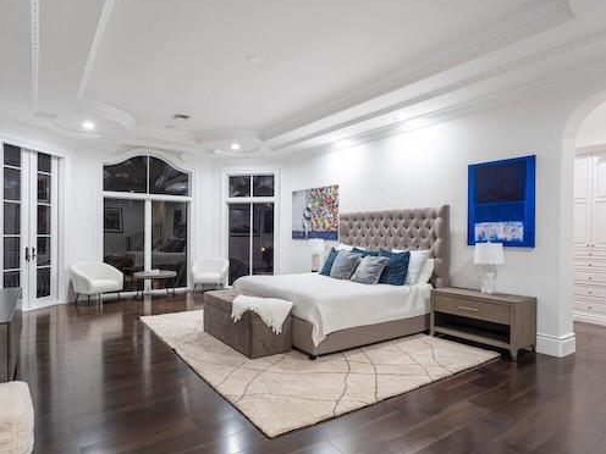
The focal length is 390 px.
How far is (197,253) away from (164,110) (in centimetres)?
313

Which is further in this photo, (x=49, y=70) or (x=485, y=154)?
(x=485, y=154)

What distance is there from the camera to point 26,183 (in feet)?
18.7

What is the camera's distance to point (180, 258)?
25.4ft

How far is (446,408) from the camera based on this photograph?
2.70 m

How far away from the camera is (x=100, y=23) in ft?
9.56

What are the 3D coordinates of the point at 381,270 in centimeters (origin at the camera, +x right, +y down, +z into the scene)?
(92, 51, 461)

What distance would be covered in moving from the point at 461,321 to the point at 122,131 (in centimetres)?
540

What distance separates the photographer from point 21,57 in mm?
3401

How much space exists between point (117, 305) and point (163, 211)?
212 centimetres

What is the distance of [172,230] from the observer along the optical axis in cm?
771

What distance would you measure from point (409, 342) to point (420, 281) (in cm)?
77

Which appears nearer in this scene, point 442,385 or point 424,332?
point 442,385

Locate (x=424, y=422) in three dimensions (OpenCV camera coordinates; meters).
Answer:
(0.77, 1.24, 2.48)

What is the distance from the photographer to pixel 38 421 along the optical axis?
2.40 metres

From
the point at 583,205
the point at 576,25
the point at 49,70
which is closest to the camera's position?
the point at 576,25

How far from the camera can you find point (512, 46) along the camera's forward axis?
3331 mm

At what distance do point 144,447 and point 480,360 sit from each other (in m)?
2.95

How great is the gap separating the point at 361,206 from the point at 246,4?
3577 millimetres

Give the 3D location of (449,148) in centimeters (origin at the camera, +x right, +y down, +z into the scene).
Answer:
(176, -95, 481)

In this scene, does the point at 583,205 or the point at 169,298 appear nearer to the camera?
the point at 583,205

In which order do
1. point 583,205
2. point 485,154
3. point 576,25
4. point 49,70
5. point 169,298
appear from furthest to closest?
point 169,298 > point 583,205 > point 485,154 > point 49,70 > point 576,25

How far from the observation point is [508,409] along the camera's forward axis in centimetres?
269
